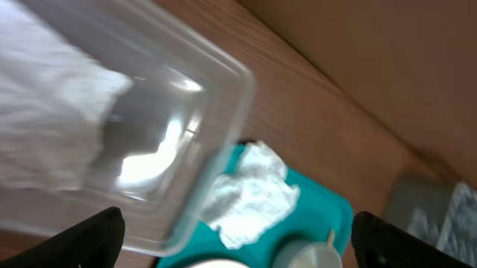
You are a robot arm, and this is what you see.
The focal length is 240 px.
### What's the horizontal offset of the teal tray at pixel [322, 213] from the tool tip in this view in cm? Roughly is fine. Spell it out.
right: fourteen centimetres

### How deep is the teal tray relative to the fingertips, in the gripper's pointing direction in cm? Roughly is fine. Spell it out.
twenty-five centimetres

